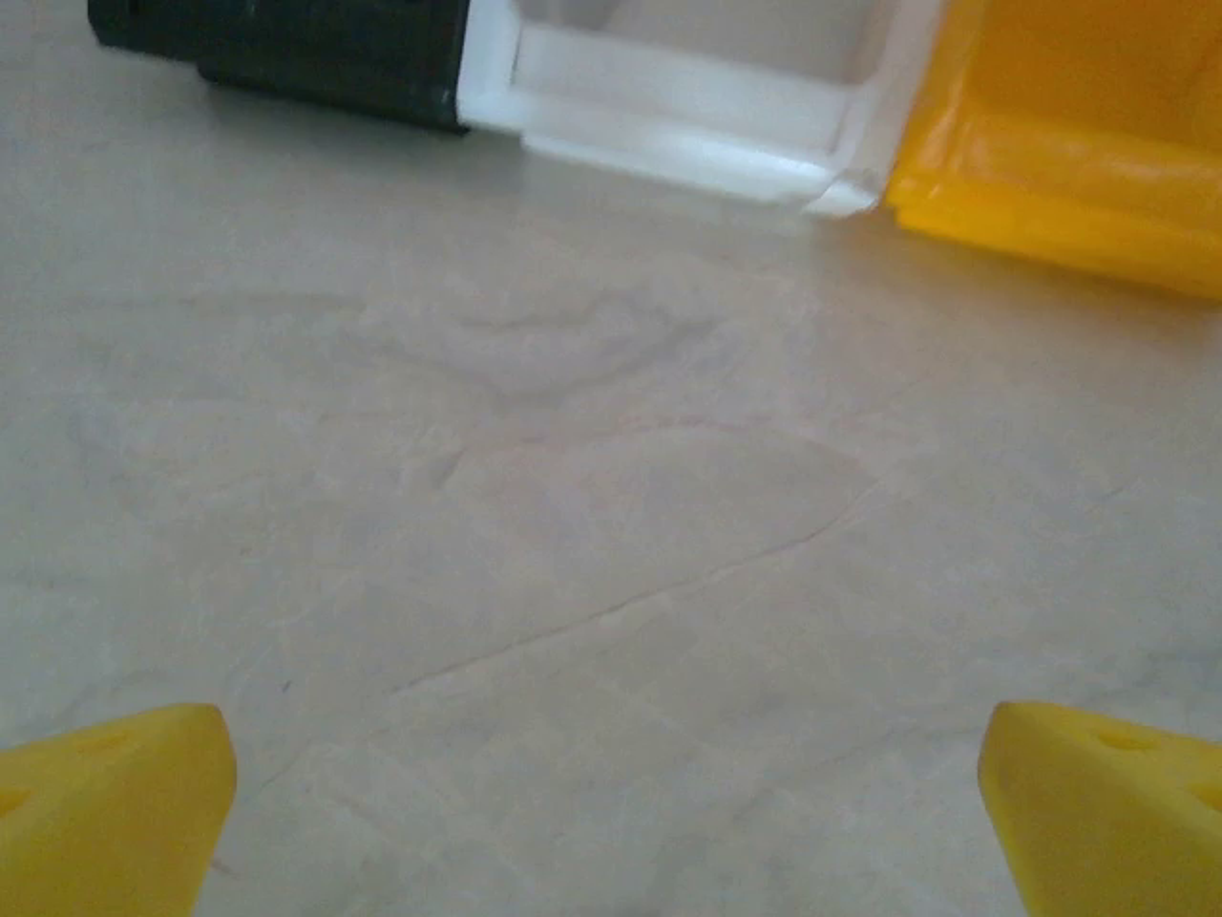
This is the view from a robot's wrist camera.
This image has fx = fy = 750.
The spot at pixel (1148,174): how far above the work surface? 44 mm
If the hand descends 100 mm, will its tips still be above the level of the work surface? no
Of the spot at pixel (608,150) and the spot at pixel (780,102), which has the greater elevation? the spot at pixel (780,102)
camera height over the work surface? 148 mm
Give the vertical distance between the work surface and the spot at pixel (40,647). 0 mm
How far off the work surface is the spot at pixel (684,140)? 31 mm
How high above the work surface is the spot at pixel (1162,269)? 20 mm
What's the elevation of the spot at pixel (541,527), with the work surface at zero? 0 mm
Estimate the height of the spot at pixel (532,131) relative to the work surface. 24 mm
